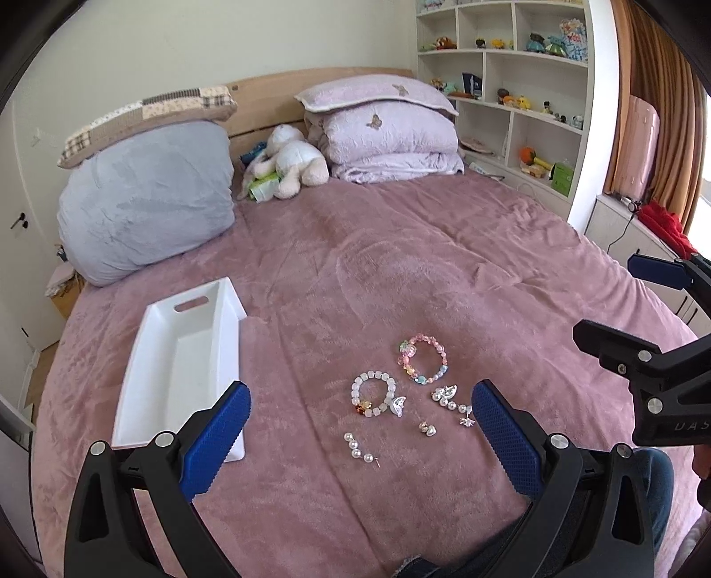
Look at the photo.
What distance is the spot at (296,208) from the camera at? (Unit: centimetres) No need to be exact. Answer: 77
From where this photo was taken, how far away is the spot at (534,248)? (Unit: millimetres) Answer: 623
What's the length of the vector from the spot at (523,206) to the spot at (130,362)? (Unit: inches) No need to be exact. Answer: 47
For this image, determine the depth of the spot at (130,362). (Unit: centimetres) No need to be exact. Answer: 31
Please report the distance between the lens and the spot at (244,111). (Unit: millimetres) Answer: 1004
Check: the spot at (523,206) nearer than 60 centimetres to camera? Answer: no
